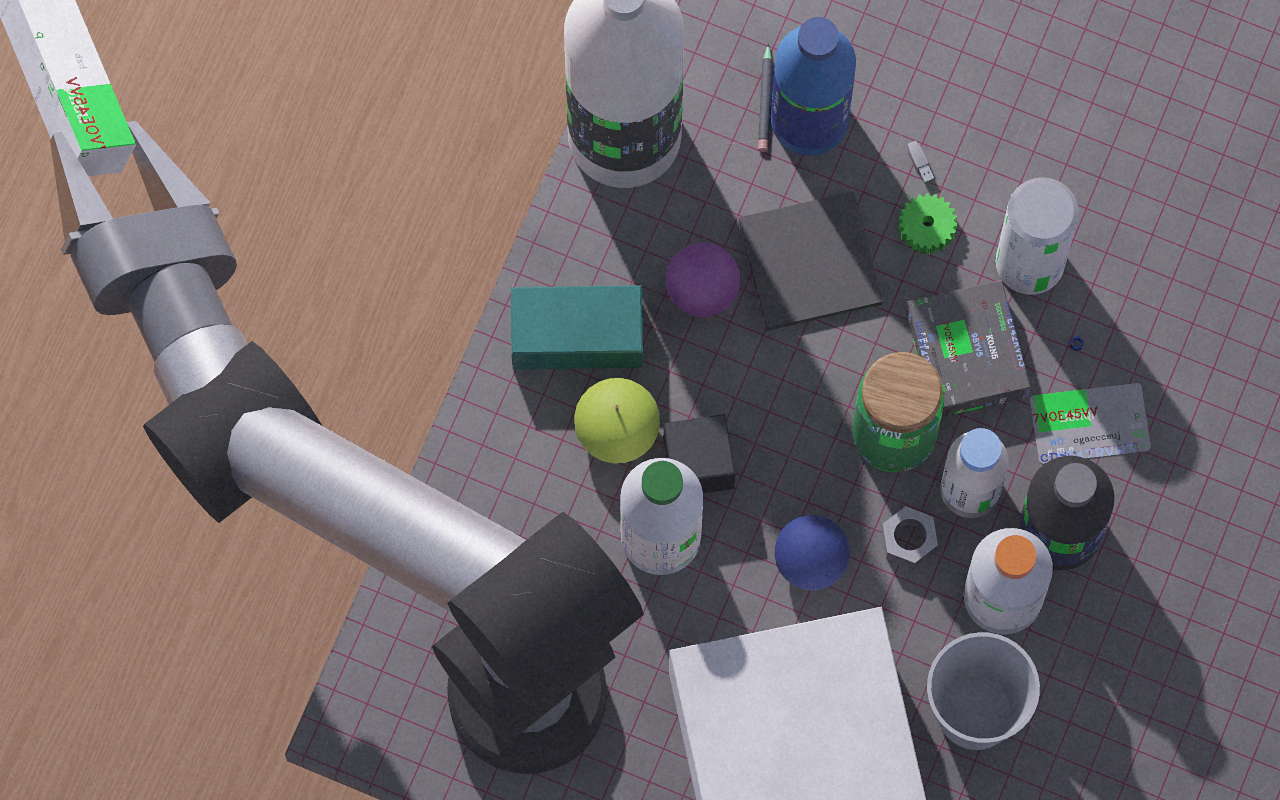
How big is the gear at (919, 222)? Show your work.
Physical span ~ 4.4 cm
Edge pixels: (899, 220), (956, 227)
Apparent span = sqrt((956 - 899)**2 + (227 - 220)**2) = 57 px
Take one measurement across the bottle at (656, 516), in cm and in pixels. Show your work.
Physical span ~ 5.9 cm
Edge pixels: (621, 516), (701, 516)
Apparent span = 701 - 621 = 80 px
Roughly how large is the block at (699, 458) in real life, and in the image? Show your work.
Physical span ~ 5.6 cm
Edge pixels: (693, 419), (705, 492)
Apparent span = sqrt((705 - 693)**2 + (492 - 419)**2) = 74 px
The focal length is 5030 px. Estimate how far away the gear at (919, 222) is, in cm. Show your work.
Depth = focal length * physical span / apparent span = 5030 * 4.4 / 57 = 388.3 cm
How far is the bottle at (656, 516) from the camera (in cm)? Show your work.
Depth = focal length * physical span / apparent span = 5030 * 5.9 / 80 = 371.0 cm
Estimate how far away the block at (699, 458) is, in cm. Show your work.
Depth = focal length * physical span / apparent span = 5030 * 5.6 / 74 = 380.6 cm
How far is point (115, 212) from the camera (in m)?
4.819
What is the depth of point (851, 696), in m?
3.688
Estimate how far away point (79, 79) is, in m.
3.701
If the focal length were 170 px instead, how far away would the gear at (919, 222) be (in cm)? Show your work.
Depth = focal length * physical span / apparent span = 170 * 4.4 / 57 = 13.1 cm
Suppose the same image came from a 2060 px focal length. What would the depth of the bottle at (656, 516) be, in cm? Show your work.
Depth = focal length * physical span / apparent span = 2060 * 5.9 / 80 = 151.9 cm
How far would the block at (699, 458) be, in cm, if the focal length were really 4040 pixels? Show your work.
Depth = focal length * physical span / apparent span = 4040 * 5.6 / 74 = 305.7 cm
